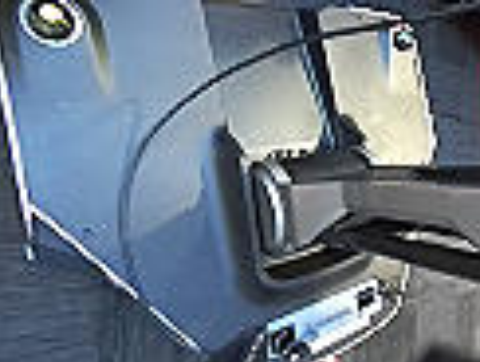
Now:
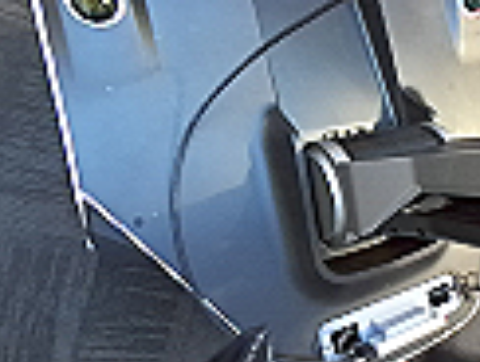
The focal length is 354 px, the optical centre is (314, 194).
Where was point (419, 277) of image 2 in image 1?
[347, 282]
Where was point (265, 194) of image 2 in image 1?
[212, 208]
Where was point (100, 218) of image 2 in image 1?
[47, 229]
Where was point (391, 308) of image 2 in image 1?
[323, 310]
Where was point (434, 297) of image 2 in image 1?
[360, 300]
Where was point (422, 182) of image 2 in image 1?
[349, 205]
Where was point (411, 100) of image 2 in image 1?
[346, 126]
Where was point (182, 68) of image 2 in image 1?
[137, 89]
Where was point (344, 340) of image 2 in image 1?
[281, 339]
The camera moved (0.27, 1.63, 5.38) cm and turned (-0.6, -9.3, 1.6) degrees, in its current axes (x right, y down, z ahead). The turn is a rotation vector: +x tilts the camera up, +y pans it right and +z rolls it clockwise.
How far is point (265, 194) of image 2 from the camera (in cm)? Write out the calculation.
Same point in image 1: (212, 208)
Lens distortion: small
With the camera's turn undone = (212, 208) rotated by (0.6, 9.3, -1.6) degrees = (272, 206)
Shift in y = 206 - 194 = 12 px
Pixels from centre = 206 - 194 = 12 px
Depth = (focal length * move down - pixels from centre * move ahead) / shift = (354 * 1.63 - 12 * 5.38) / 12 = (577.02 - 64.56) / 12 = 512.46 / 12 = 42.7 cm
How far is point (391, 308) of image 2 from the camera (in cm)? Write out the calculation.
Same point in image 1: (323, 310)
Lens distortion: small
With the camera's turn undone = (323, 310) rotated by (0.6, 9.3, -1.6) degrees = (384, 307)
Shift in x = 384 - 391 = -7 px, too small to triangulate
Depth by eye: about 48.0 cm
